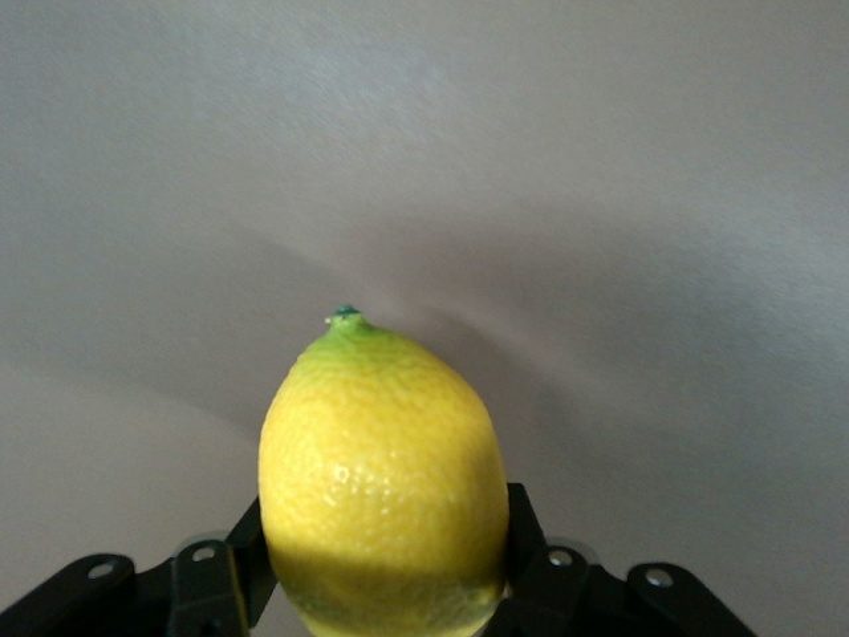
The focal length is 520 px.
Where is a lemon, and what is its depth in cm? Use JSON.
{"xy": [385, 485], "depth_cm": 10.6}
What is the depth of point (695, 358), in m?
0.19
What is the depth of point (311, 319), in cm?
19.5
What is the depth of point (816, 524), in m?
0.20
